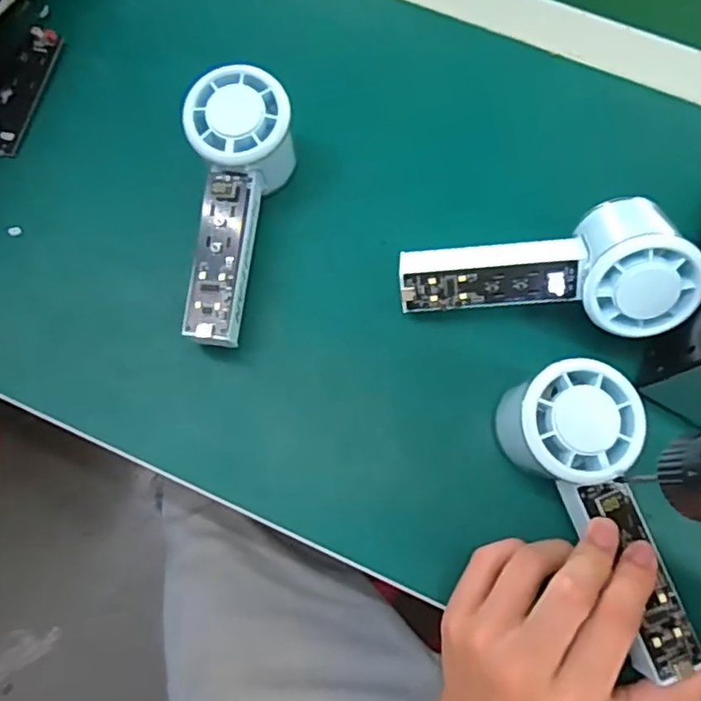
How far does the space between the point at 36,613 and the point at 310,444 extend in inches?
40.44

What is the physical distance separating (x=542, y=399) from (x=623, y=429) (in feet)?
0.129

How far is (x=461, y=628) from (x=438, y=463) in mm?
84

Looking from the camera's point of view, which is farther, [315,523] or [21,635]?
[21,635]

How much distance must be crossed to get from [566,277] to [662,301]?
0.156 feet

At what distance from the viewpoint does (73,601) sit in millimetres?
1089

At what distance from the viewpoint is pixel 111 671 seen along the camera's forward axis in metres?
1.081

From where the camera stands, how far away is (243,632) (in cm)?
54.4

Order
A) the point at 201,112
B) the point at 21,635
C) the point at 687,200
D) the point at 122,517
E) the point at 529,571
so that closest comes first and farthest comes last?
1. the point at 529,571
2. the point at 201,112
3. the point at 687,200
4. the point at 21,635
5. the point at 122,517

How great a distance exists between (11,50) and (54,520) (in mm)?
960

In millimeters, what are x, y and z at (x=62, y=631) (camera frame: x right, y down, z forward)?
(-476, 462, 1042)

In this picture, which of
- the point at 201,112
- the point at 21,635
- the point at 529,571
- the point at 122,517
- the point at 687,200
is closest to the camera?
the point at 529,571

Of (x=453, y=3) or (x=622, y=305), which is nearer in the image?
(x=622, y=305)

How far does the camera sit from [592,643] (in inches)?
10.60

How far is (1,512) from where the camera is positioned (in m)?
1.087

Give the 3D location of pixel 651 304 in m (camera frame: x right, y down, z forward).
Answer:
(0.151, -0.023, 0.312)

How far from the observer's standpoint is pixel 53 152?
39.7cm

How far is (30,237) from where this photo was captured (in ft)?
1.247

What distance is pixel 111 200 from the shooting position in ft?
1.297

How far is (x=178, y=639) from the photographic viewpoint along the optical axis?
1.943ft

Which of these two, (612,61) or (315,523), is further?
(612,61)

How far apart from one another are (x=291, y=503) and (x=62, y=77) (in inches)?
12.45

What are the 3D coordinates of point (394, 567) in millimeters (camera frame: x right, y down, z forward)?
(23, 114, 332)
